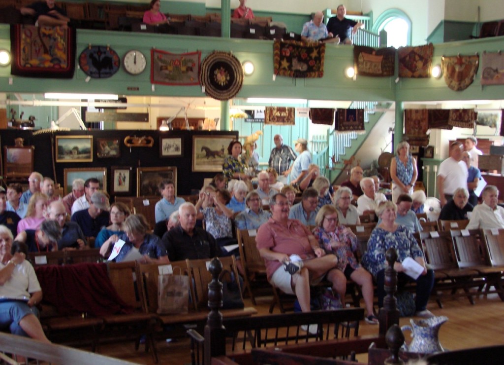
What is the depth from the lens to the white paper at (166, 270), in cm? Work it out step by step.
Edge pixels: (158, 269), (172, 269)
True size across the view ≈ 13.3 cm
Size in the image = 172 - 158 = 14 px
Focal length ≈ 640 px
Distance from the camera = focal length · true size / size in the image = 640 · 13.3 / 14 = 608.0 cm
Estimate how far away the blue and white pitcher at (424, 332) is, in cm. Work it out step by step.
Edge pixels: (402, 348), (444, 349)
True size across the view ≈ 24.2 cm
Size in the image = √((444 - 402)² + (349 - 348)²) = 42 px
Distance from the camera = focal length · true size / size in the image = 640 · 24.2 / 42 = 368.8 cm
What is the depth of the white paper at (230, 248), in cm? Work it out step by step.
Edge pixels: (223, 248), (239, 245)
True size across the view ≈ 18.6 cm
Size in the image = √((239 - 223)² + (248 - 245)²) = 16 px
Distance from the camera = focal length · true size / size in the image = 640 · 18.6 / 16 = 744.0 cm
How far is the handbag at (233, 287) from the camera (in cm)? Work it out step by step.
Edge pixels: (227, 270), (231, 309)
True size across the view ≈ 37.1 cm
Size in the image = √((231 - 227)² + (309 - 270)²) = 39 px
Distance from the camera = focal length · true size / size in the image = 640 · 37.1 / 39 = 608.8 cm
